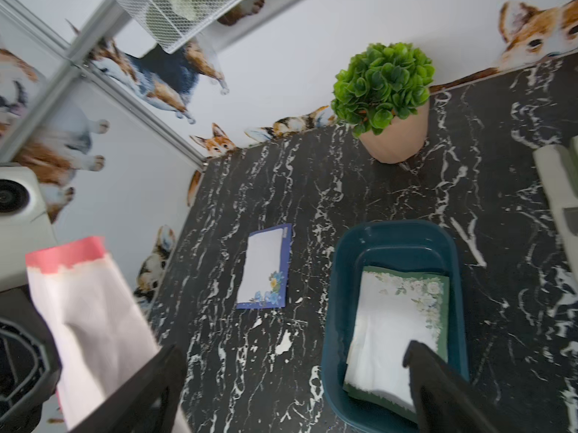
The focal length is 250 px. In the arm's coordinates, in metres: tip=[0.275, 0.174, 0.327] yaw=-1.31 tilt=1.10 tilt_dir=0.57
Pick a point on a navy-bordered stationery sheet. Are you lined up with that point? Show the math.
Navy-bordered stationery sheet: at (264, 267)
Spot straight below the gripper: (420, 373)
Error right in the image ≈ -0.268 m
Error up in the image ≈ 0.182 m
Image right, in the arm's axes = (cos(yaw), sin(yaw)) = (cos(-1.31), sin(-1.31)) = (0.258, -0.966)
Image up, in the arm's axes = (-sin(yaw), cos(yaw)) = (0.966, 0.258)
Move = error right * image right + error up * image up = -0.268 * (0.258, -0.966) + 0.182 * (0.966, 0.258) = (0.107, 0.306) m
Target = tip + move = (0.275, 0.174) + (0.107, 0.306) = (0.382, 0.480) m
Length of the move = sqrt(0.107^2 + 0.306^2) = 0.324 m
Lined up (within 0.02 m)? 0.324 >= 0.02, so no
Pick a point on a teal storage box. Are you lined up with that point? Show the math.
Teal storage box: at (393, 234)
Spot straight below the gripper: (420, 373)
Error right in the image ≈ 0.006 m (measured parallel to the ground, though from here the point appears left of the landing spot)
Error up in the image ≈ 0.173 m
Image right, in the arm's axes = (cos(yaw), sin(yaw)) = (cos(-1.31), sin(-1.31)) = (0.258, -0.966)
Image up, in the arm's axes = (-sin(yaw), cos(yaw)) = (0.966, 0.258)
Move = error right * image right + error up * image up = 0.006 * (0.258, -0.966) + 0.173 * (0.966, 0.258) = (0.169, 0.039) m
Target = tip + move = (0.275, 0.174) + (0.169, 0.039) = (0.444, 0.213) m
Length of the move = sqrt(0.169^2 + 0.039^2) = 0.173 m
Lined up (within 0.02 m)? 0.173 >= 0.02, so no
